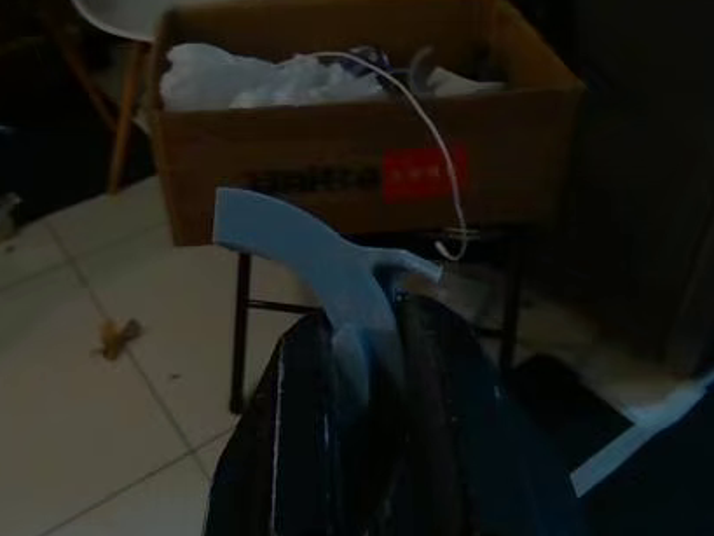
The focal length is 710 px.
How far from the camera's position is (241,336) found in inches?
41.86

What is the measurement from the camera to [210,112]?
2.328 ft

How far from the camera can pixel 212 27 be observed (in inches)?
35.77

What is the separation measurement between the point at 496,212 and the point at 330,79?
238mm

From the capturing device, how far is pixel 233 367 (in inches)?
42.74

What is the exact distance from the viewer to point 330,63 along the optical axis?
84.2 cm

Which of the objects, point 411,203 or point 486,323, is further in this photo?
point 486,323

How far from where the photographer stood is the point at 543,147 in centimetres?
76.6

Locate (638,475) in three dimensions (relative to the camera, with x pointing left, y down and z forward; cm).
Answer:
(-36.9, 27.3, 98.7)

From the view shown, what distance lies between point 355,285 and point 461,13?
0.915 metres

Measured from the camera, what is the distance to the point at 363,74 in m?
0.802

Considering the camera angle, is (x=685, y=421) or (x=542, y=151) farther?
(x=685, y=421)

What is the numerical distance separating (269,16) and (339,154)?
0.288m

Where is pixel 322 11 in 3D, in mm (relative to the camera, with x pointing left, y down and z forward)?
(47, -339, 918)

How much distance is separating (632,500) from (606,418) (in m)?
0.129

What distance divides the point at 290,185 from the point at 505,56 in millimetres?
334

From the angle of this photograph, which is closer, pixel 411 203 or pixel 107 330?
pixel 411 203

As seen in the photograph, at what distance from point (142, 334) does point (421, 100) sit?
740 millimetres

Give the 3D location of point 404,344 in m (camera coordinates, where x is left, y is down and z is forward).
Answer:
(-0.006, 0.010, 0.094)

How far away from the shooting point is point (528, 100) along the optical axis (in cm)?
72.8

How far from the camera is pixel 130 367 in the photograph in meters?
1.177
